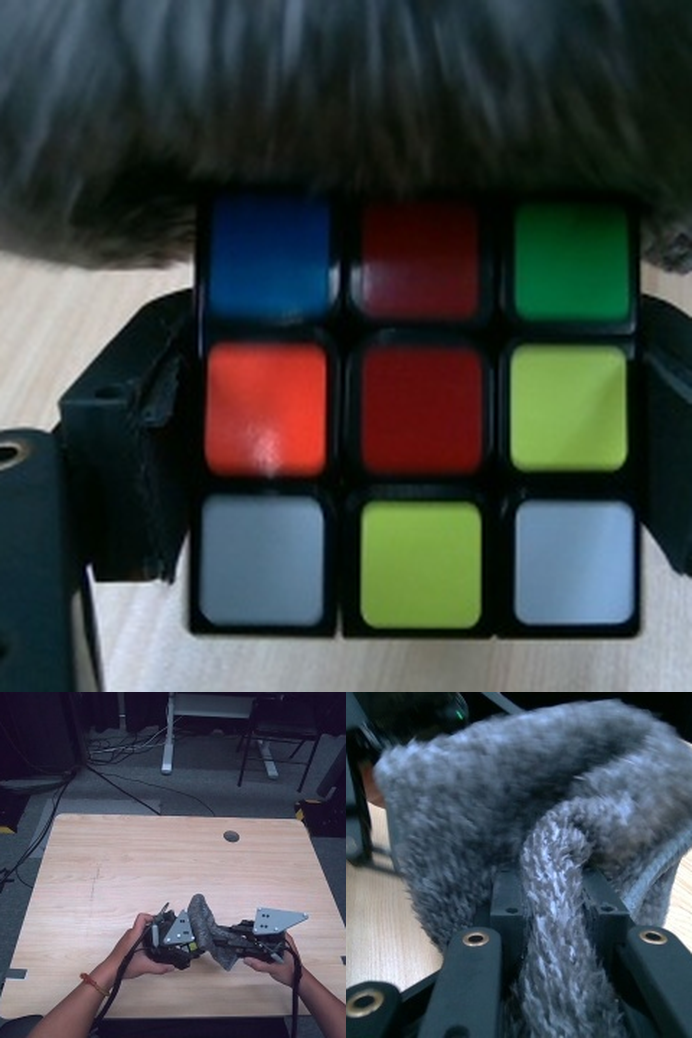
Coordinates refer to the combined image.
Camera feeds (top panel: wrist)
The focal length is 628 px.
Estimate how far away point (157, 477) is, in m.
0.08
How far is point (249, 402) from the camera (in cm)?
8.3
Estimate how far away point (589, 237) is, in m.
0.08
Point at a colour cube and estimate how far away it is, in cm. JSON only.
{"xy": [414, 419], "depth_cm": 8.3}
